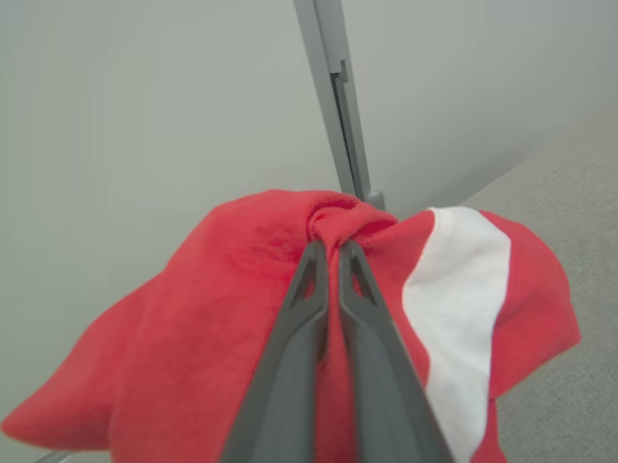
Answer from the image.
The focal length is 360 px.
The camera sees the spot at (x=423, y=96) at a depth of 638 mm.
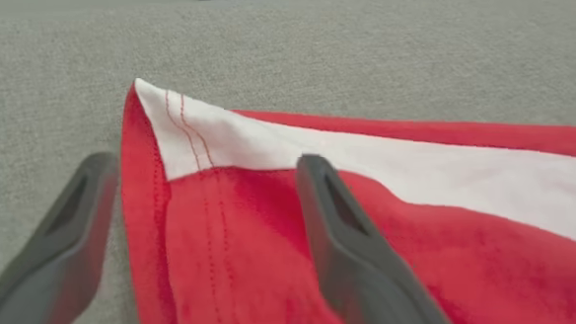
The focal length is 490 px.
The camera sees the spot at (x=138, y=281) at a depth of 144 mm.
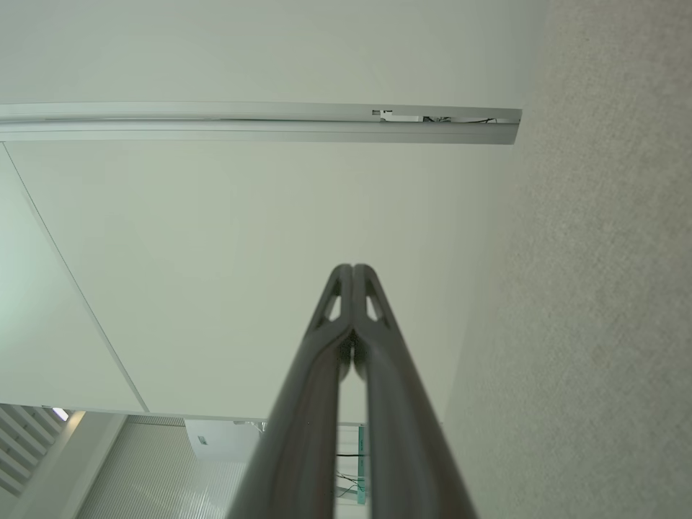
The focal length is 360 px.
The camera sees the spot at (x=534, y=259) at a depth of 277 mm.
